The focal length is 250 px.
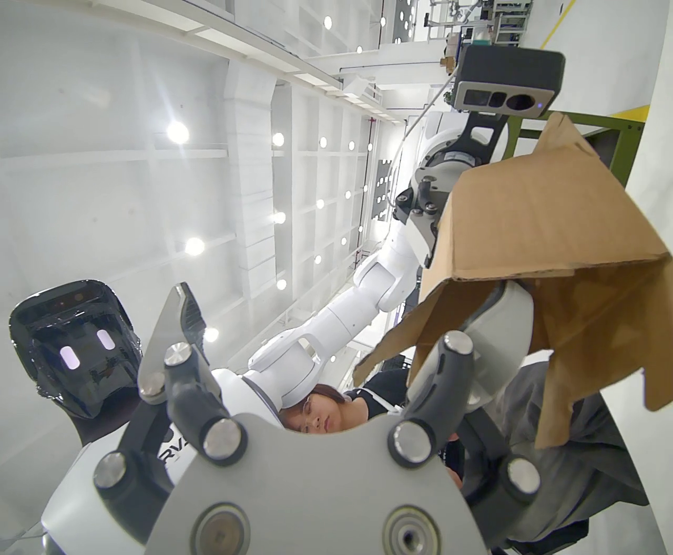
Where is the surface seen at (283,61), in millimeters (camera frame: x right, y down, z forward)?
(-619, -3271, 3805)

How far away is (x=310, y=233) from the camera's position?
6077 mm

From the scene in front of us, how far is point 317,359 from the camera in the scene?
0.49 meters

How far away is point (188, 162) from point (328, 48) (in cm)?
370.3

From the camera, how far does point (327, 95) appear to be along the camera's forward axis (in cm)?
513.1

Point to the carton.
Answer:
(540, 209)

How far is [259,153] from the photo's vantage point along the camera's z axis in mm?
4475

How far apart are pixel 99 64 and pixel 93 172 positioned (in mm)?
1376

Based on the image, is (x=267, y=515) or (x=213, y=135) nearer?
(x=267, y=515)

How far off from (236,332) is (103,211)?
9.860ft

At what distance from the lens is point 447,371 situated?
6.7 cm

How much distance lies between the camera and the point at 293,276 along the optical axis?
19.192ft

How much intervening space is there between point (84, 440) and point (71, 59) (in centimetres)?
452.6

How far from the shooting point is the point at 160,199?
3832 millimetres

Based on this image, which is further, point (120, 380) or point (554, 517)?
point (554, 517)

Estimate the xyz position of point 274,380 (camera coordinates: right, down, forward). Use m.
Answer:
(-0.088, 0.203, 0.454)

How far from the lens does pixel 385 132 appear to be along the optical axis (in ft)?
22.01

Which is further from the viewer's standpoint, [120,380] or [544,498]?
[544,498]
